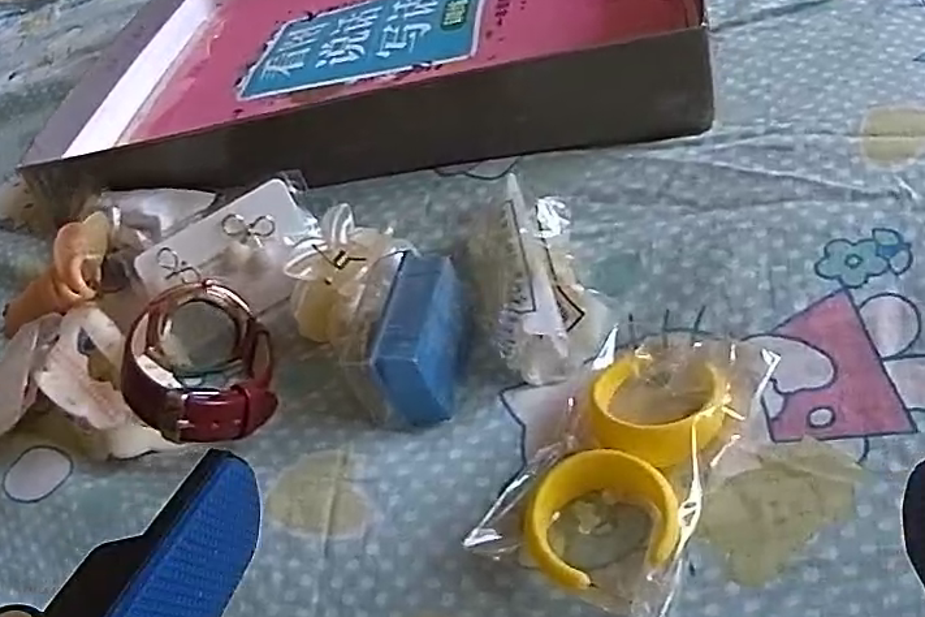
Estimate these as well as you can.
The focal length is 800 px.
Question: Is the red-strapped watch's pixel column index in the image lower than the small blue block at (418, 345)'s?
Answer: Yes.

Question: If the robot shifts sideways to the camera's left, does it go toward or away from the red-strapped watch?
Answer: Toward.

